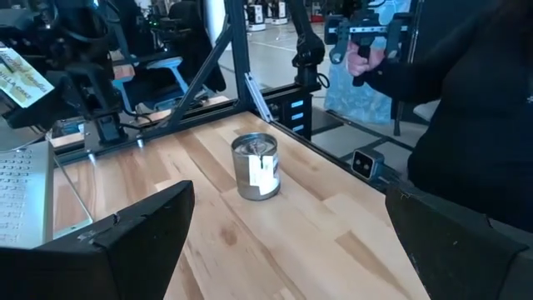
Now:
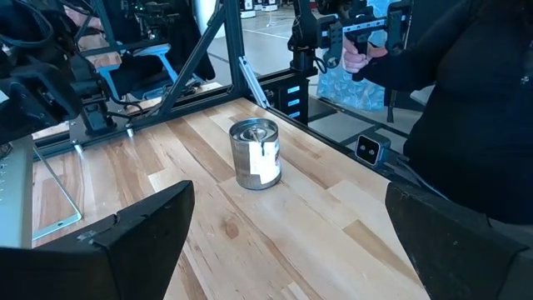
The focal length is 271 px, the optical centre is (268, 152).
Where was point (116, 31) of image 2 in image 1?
[130, 45]
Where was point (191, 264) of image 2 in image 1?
[191, 268]
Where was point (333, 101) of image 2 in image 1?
[340, 113]
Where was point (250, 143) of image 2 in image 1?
[250, 156]
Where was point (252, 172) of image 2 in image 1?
[252, 183]
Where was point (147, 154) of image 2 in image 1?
[155, 164]
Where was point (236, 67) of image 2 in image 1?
[242, 83]
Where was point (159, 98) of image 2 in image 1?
[168, 111]
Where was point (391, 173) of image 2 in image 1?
[384, 187]
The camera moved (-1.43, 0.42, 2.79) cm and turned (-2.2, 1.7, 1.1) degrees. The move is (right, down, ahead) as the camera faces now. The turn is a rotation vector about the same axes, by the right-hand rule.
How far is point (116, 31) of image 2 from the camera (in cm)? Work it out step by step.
Match in image 1: (130, 45)
Lens distortion: small
Without the rotation = (130, 45) rotated by (2.2, -1.7, -1.1) degrees = (115, 34)
Disparity in y = 34 - 31 = 3 px, too small to triangulate
Estimated depth ≈ 157.2 cm
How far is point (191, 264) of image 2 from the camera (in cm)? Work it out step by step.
Match in image 1: (191, 268)
Lens distortion: small
Without the rotation = (191, 268) rotated by (2.2, -1.7, -1.1) degrees = (186, 258)
Disparity in y = 258 - 264 = -6 px, too small to triangulate
Estimated depth ≈ 33.1 cm
